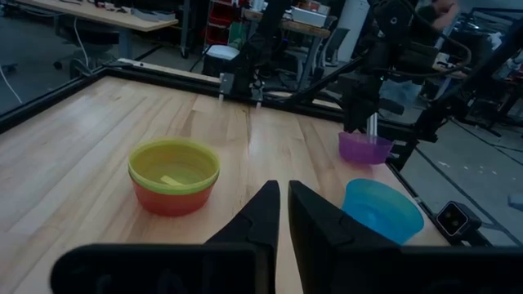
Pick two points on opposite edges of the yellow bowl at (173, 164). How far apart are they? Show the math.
Real size ~ 11.2 cm
Edges: (128, 167), (219, 167)
Size in the image = 219 - 128 = 91 px
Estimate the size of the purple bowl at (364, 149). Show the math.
Real size ~ 11.0 cm
Edges: (339, 145), (388, 152)
Size in the image = sqrt((388 - 339)**2 + (152 - 145)**2) = 49 px
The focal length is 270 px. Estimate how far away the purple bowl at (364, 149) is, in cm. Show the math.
Distance = focal length * real size / size in the image = 270 * 11.0 / 49 = 60.6 cm
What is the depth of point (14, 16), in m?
3.91
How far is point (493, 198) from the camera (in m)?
2.44
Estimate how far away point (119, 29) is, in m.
2.03
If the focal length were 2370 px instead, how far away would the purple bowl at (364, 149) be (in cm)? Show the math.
Distance = focal length * real size / size in the image = 2370 * 11.0 / 49 = 532.0 cm
